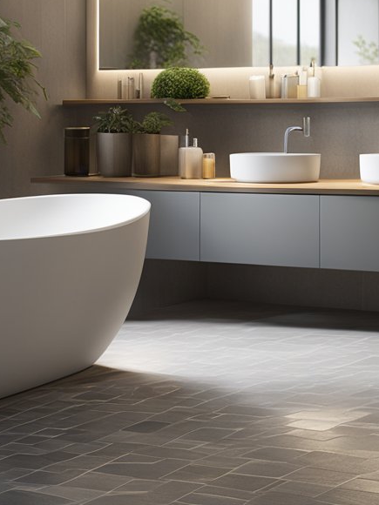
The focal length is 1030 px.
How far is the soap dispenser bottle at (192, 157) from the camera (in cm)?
584.0
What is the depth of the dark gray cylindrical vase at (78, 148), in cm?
614.1
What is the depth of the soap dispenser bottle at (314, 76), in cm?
578.9
